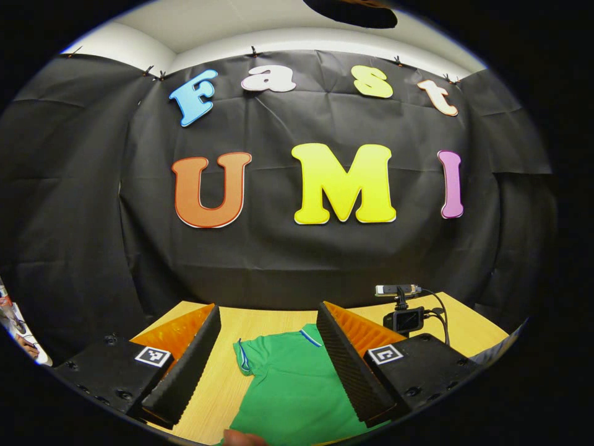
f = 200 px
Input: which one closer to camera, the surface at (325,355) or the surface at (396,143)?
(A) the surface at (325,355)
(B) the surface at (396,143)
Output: (A) the surface at (325,355)
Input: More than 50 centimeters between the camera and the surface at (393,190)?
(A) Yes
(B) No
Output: (A) Yes
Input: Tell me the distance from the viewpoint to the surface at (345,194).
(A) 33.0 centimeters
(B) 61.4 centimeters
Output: (B) 61.4 centimeters
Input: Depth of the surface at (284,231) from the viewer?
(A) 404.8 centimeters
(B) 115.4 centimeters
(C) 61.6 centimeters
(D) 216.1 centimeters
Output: (C) 61.6 centimeters
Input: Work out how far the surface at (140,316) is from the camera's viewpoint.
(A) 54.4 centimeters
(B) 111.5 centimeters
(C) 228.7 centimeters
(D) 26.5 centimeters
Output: (A) 54.4 centimeters
